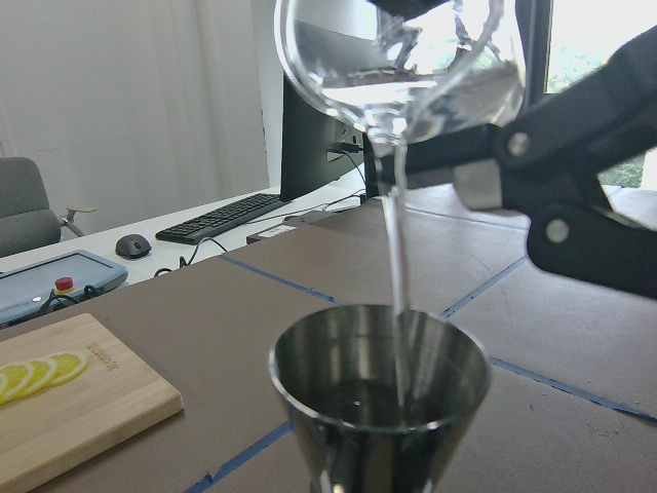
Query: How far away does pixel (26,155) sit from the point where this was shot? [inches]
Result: roughly 87.3 inches
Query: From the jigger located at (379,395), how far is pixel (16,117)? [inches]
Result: roughly 100.7 inches
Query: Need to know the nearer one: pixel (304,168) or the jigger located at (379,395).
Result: the jigger located at (379,395)
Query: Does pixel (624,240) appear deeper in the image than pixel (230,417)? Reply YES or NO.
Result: NO
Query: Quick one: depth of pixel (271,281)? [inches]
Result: roughly 26.8 inches
